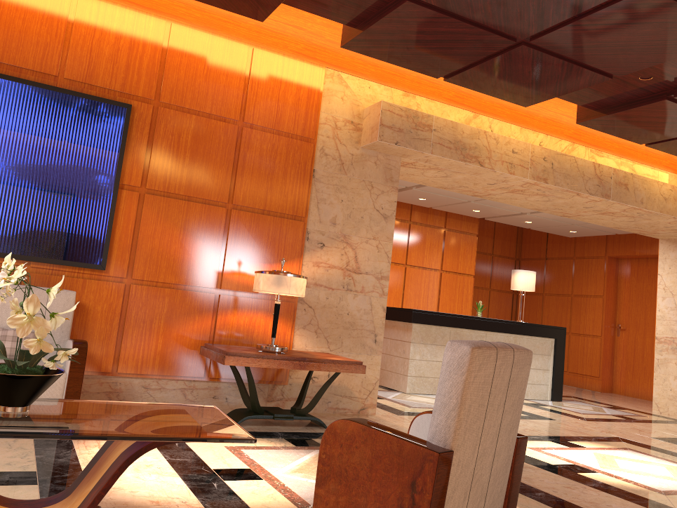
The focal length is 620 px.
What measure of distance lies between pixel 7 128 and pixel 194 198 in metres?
1.61

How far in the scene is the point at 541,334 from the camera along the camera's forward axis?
9.65 metres

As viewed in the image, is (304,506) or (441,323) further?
(441,323)

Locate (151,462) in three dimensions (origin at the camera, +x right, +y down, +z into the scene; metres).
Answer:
(-1.12, 1.24, 3.76)

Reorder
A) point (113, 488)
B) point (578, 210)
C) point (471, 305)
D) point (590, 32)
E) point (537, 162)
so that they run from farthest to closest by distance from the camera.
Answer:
point (471, 305)
point (578, 210)
point (537, 162)
point (590, 32)
point (113, 488)

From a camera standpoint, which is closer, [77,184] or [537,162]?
[77,184]

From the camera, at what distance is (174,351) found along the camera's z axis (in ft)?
18.1

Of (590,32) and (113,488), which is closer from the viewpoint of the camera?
(113,488)

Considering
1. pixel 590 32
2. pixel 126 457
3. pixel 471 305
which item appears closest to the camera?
pixel 126 457

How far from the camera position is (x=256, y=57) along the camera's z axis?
19.5ft

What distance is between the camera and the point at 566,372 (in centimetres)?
1314

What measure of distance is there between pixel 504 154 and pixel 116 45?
4.20 metres

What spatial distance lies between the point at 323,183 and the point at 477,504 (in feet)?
13.8

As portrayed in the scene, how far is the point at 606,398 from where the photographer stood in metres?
11.2

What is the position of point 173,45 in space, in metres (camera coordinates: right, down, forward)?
(-1.51, -1.91, 5.58)

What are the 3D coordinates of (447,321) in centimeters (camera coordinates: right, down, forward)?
(153, 95, 883)

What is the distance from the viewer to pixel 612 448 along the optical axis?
612 centimetres

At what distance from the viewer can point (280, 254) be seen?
6013 mm

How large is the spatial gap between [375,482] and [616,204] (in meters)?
6.66

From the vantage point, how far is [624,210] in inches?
325

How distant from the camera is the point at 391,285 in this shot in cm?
1117

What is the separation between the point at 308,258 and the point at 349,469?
12.5ft

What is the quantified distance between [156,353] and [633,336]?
10.0m
